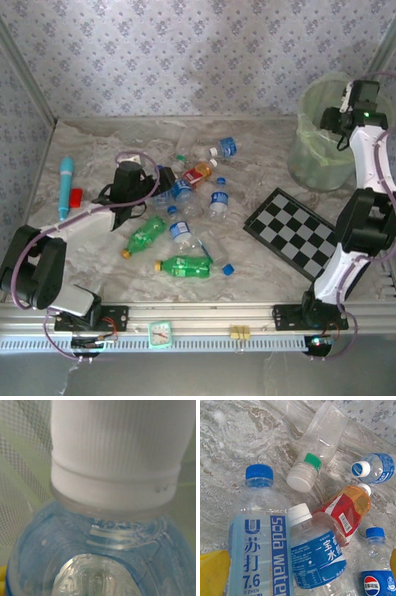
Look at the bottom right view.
Along the viewing direction, how far away is the white-capped bottle @ [315, 551]?
A: 10.7 cm
B: 6.9 cm
C: 16.4 cm

C

Is it the case that the spot at pixel [288, 540] lies farther from the camera than the spot at pixel [313, 436]?
A: Yes
B: No

B

In three-dimensional space, how far apart are the spot at pixel [288, 540] and the red-orange labelled bottle @ [347, 508]?
A: 16.1 cm
B: 3.5 cm
C: 5.8 cm
D: 9.7 cm

D

please estimate depth for the spot at pixel [216, 556]
A: 18.1 cm
B: 8.5 cm
C: 38.5 cm
D: 4.0 cm

B

How far away from the viewer does the red-orange labelled bottle @ [347, 508] sit?
A: 21.2 cm
B: 35.0 cm

A

What's the as-the-crow-flies distance from the spot at pixel [218, 587] to the white-capped bottle @ [315, 551]?
A: 27.6 cm
B: 10.0 cm
C: 16.6 cm

B

Of the two, the spot at pixel [372, 505] and the spot at pixel [218, 587], which is closest to the camera?
A: the spot at pixel [218, 587]
B: the spot at pixel [372, 505]

A

Nearer to camera: the spot at pixel [257, 491], or the spot at pixel [351, 553]?
A: the spot at pixel [351, 553]
B: the spot at pixel [257, 491]

B

